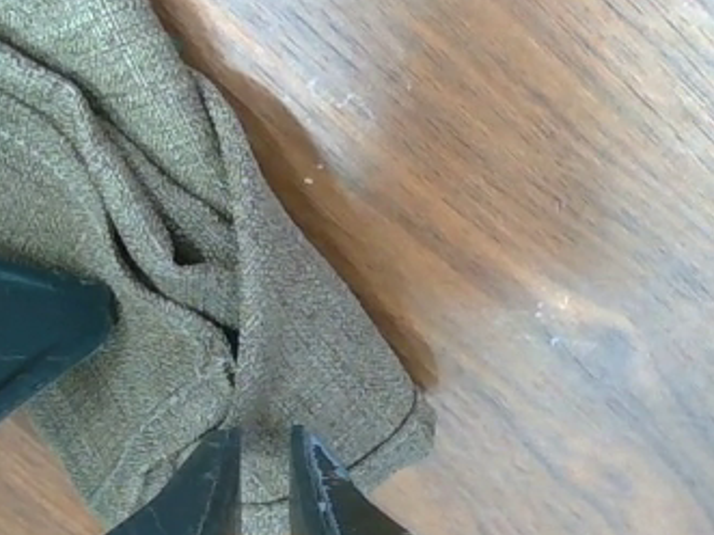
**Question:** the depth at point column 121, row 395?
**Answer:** 174 millimeters

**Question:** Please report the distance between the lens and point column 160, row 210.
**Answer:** 165 millimeters

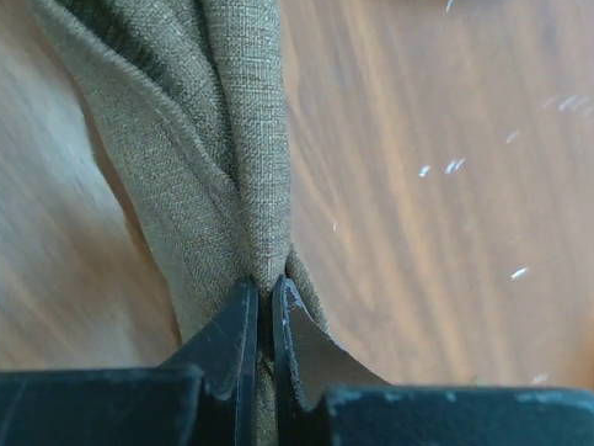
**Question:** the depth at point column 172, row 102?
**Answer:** 144 millimeters

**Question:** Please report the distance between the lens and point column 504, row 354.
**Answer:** 317 millimeters

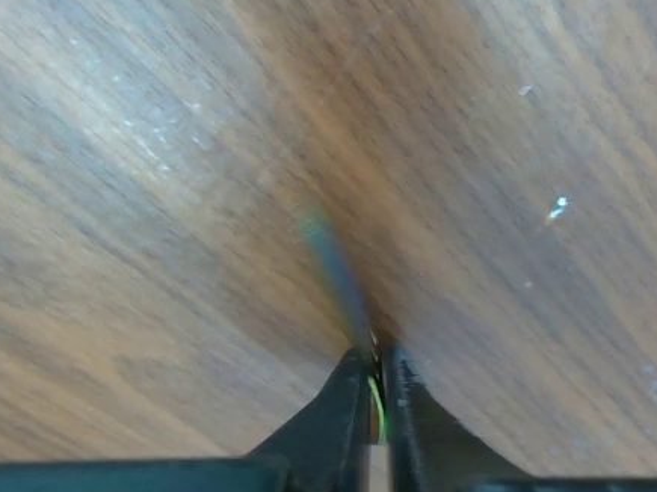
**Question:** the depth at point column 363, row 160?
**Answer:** 127 millimeters

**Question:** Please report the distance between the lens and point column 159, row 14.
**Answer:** 114 millimeters

